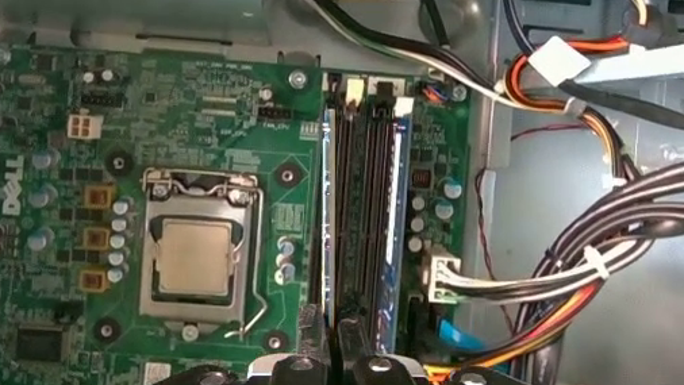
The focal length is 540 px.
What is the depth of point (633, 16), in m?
0.174
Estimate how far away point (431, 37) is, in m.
0.254
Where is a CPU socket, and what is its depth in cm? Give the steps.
Location: (204, 215)
Edge pixels: (201, 333), (207, 172)
Span in the image = sqrt((207 - 201)^2 + (333 - 172)^2) = 161 px
Actual span: about 7.2 cm
Distance = focal length * actual span / span in the image = 540 * 7.2 / 161 = 24.1 cm
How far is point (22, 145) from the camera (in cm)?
23.8
